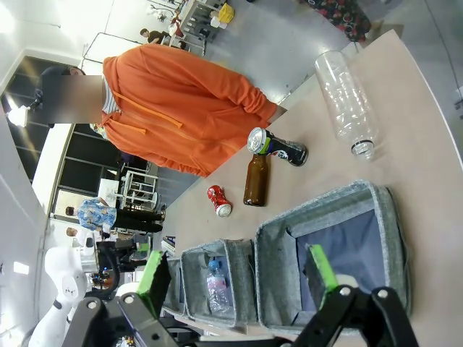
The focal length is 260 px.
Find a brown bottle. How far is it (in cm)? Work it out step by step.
Position in the image: (257, 168)
Opposite edges: (246, 179), (267, 181)
Size in the image = √((267 − 246)² + (181 − 179)²) = 21 px
Physical size ≈ 5.5 cm
Depth = focal length × physical size ÷ size in the image = 260 × 5.5 ÷ 21 = 68.1 cm
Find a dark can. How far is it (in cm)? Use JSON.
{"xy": [262, 142], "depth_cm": 51.8}
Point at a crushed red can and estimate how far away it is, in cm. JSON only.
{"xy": [222, 206], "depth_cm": 81.3}
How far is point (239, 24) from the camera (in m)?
3.621
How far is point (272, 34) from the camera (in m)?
2.673
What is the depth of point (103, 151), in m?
5.998
